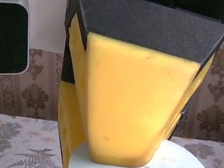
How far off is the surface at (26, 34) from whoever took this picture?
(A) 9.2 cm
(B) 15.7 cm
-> B
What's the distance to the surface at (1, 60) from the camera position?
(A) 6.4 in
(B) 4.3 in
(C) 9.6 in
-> A
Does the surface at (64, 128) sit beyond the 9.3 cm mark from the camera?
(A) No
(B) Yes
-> B
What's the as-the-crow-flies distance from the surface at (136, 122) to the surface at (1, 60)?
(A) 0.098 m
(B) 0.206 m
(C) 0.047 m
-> A
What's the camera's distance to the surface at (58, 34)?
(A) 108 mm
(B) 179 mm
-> B
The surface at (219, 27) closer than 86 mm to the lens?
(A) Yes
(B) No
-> B
